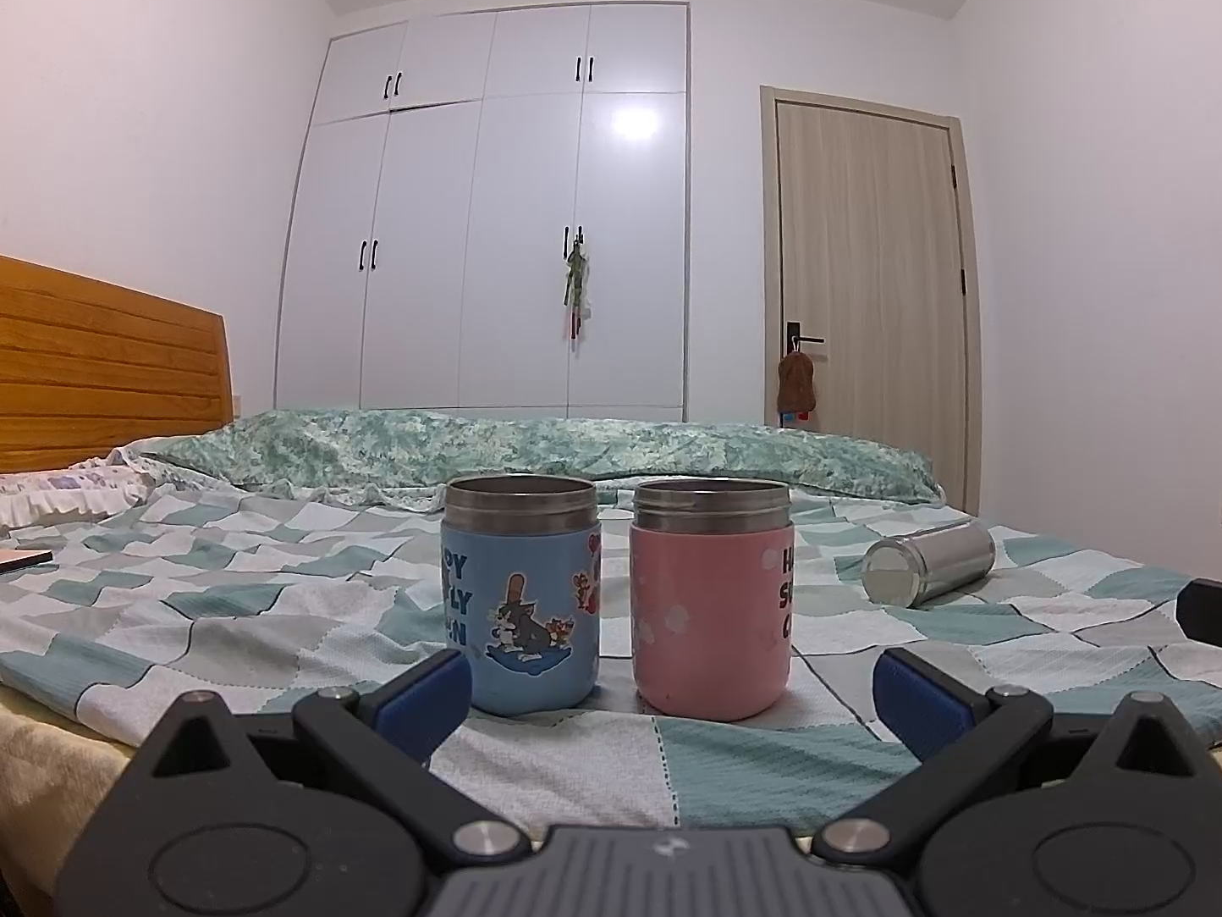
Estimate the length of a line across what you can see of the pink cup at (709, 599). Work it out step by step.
Actual size ≈ 7.8 cm
Edges: (631, 598), (792, 602)
Size in the image = √((792 − 631)² + (602 − 598)²) = 161 px
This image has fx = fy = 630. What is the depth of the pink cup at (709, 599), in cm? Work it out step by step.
Depth = focal length × actual size ÷ size in the image = 630 × 7.8 ÷ 161 = 30.5 cm
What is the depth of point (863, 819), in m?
0.07
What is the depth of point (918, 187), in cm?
232.8
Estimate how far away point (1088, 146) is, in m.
1.53
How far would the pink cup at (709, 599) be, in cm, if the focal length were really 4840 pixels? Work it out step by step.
Depth = focal length × actual size ÷ size in the image = 4840 × 7.8 ÷ 161 = 234.5 cm
